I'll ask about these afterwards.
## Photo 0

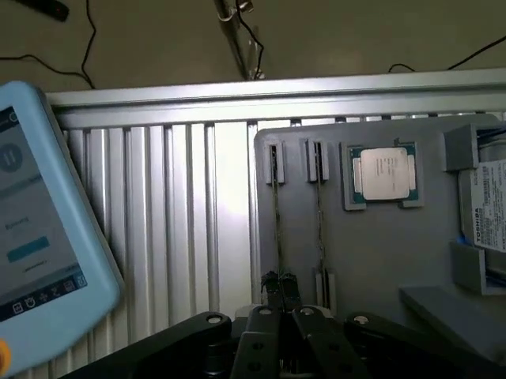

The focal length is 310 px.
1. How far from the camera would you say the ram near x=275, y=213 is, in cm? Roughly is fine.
25
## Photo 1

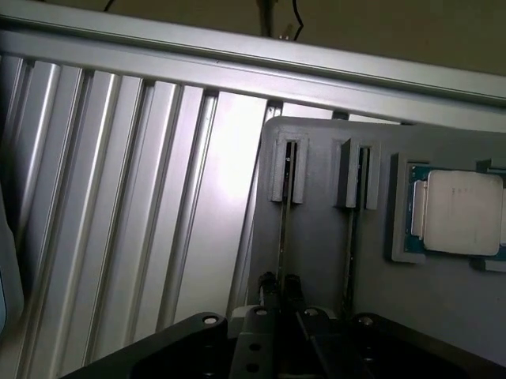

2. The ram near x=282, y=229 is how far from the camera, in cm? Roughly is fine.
17
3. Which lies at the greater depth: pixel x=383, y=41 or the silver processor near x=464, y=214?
pixel x=383, y=41
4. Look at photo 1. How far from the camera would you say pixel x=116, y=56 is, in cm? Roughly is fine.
19
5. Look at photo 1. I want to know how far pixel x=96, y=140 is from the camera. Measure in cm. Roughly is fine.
19
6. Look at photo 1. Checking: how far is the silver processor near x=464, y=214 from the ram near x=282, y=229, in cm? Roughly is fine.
9
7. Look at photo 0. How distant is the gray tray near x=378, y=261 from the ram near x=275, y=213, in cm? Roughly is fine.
10
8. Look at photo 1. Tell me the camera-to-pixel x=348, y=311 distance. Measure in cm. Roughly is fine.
17
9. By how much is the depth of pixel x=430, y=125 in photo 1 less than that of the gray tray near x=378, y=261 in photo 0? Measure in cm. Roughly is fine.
8
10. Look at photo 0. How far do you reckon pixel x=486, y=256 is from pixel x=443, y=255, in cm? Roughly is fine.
4
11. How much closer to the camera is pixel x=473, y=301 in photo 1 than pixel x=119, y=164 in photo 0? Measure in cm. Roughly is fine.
12
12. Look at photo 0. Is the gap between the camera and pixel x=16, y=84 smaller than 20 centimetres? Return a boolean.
false
